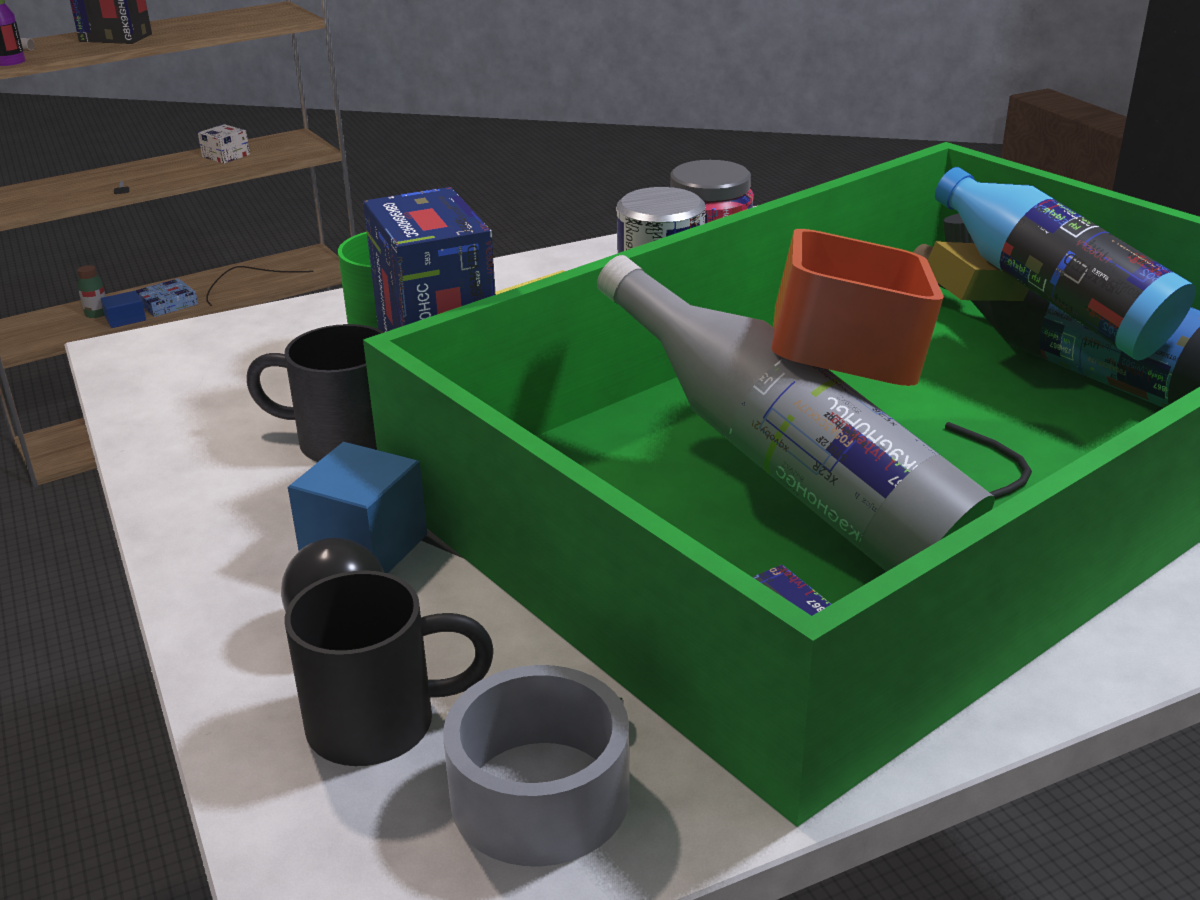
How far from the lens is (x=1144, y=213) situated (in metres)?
1.032

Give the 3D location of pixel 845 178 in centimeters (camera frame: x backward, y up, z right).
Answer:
(-109.8, 22.8, 20.7)

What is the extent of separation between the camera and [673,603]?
2.198 feet

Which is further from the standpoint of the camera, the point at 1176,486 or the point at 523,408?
the point at 523,408

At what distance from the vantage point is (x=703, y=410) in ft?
2.776

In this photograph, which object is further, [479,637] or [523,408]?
[523,408]

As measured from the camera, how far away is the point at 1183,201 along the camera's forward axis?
197.6 centimetres

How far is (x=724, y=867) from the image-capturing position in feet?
2.072

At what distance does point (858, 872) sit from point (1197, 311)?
2.826ft

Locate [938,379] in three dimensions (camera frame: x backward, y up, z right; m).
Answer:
(-1.039, 0.056, 0.269)

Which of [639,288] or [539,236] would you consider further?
[539,236]

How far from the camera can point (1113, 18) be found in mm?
3571

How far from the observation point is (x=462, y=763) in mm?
628

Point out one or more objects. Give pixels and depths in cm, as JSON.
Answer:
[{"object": "mug", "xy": [376, 680], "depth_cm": 66.7}, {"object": "bottle", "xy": [1071, 262], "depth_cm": 92.9}]

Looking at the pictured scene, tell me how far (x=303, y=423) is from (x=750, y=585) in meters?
0.439

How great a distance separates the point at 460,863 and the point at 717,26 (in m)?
3.516

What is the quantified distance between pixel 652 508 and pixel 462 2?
3.391 m

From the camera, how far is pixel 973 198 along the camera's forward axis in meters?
0.992
